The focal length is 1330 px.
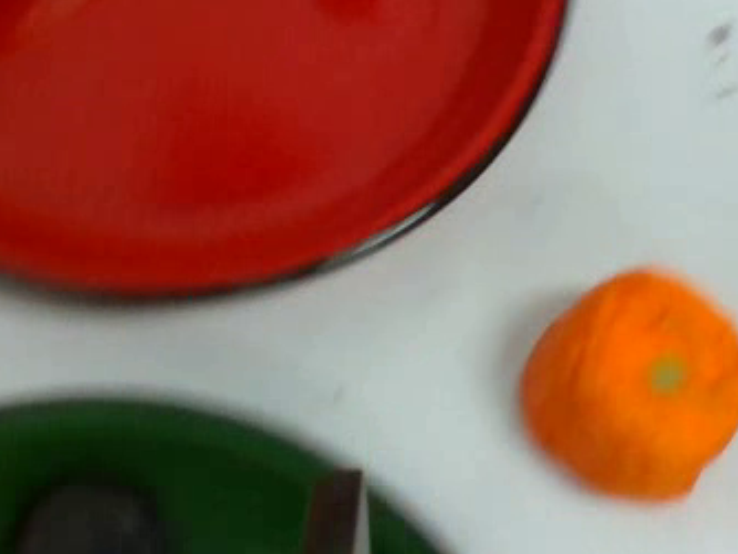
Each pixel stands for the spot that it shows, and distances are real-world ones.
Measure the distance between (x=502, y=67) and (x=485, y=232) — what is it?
4.8 centimetres

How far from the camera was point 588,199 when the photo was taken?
15.66 inches

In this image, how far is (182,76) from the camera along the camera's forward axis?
1.303 ft

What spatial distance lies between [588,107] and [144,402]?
0.539ft

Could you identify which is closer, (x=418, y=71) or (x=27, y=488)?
(x=27, y=488)

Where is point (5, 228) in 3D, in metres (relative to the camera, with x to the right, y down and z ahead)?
(-0.096, -0.013, 0.364)

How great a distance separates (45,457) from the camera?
0.343 meters

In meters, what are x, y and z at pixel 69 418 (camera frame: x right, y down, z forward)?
(-0.074, 0.035, 0.336)

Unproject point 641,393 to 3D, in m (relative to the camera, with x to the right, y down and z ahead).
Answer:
(0.068, 0.029, 0.331)

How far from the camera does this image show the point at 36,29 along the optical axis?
398 millimetres

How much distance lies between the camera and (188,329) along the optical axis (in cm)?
37.7

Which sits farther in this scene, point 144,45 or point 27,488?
point 144,45

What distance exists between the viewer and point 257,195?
386 mm

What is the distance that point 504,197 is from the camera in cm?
39.6

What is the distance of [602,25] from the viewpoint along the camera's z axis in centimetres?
41.5

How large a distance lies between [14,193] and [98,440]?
0.263 ft

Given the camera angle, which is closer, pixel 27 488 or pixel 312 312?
pixel 27 488

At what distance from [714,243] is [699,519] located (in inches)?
3.28

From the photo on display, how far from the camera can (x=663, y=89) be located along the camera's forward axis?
410 mm

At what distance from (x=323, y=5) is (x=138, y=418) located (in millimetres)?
143

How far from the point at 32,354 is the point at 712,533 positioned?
195 millimetres
